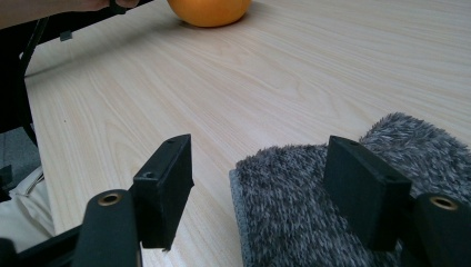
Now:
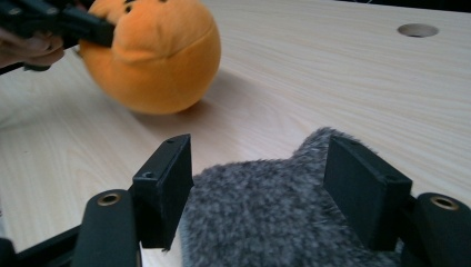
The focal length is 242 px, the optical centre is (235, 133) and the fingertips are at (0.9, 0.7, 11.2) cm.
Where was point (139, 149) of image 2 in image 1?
[179, 125]
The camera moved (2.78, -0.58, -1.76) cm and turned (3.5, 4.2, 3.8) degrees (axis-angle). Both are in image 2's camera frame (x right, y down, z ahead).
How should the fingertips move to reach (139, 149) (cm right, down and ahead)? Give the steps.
Match in image 1: (179, 125)
Lens distortion: small
Without the rotation = (179, 125) rotated by (-3.5, -4.2, -3.8) degrees = (160, 144)
Disparity in x = 160 − 139 = 21 px
Pixels from centre = 160 − 235 = -75 px
Depth = (focal length × move right − pixels from centre × move ahead) ÷ disparity = (242 × 2.78 − (-75) × (-1.76)) ÷ 21 = (672.76 − 132) ÷ 21 = 540.76 ÷ 21 = 25.8 cm
Right of the camera = (x − centre x) × depth ÷ focal length = (139 − 235) × 25.8 ÷ 242 = -10.2 cm
Down from the camera = (y − centre y) × depth ÷ focal length = (149 − 133) × 25.8 ÷ 242 = 1.7 cm
Offset = (right, down, depth) − fingertips = (-10.2, 1.7, 25.8) − (0.9, 0.7, 11.2) = (-11.1, 1.0, 14.6) cm
Is that point where the fingertips would close? no
